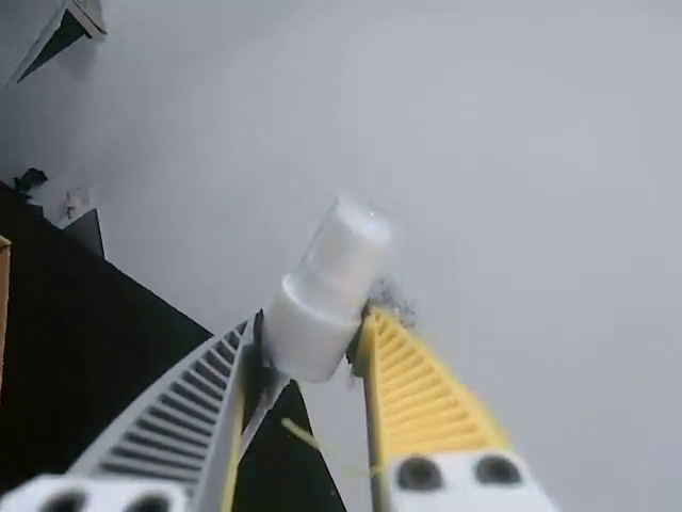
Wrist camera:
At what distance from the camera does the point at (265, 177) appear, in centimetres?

About 72.5 cm.

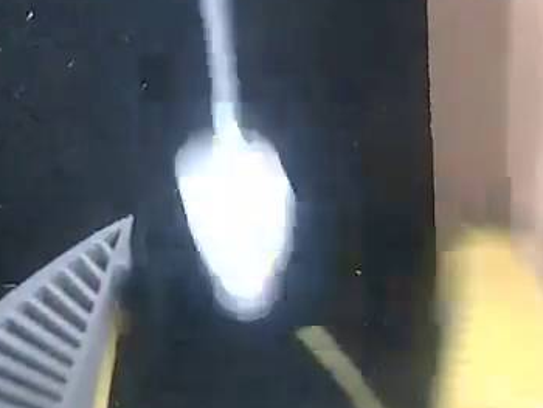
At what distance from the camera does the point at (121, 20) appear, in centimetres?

About 16.2 cm.

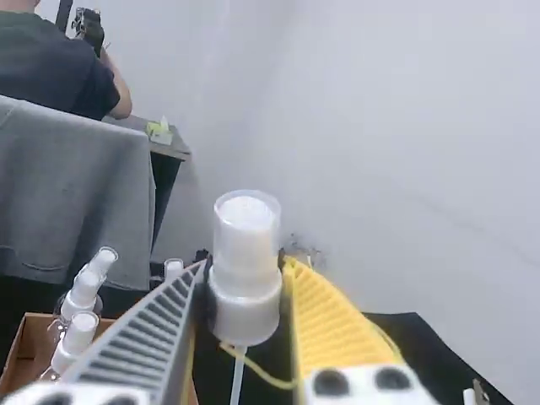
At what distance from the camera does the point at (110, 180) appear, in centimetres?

About 63.7 cm.

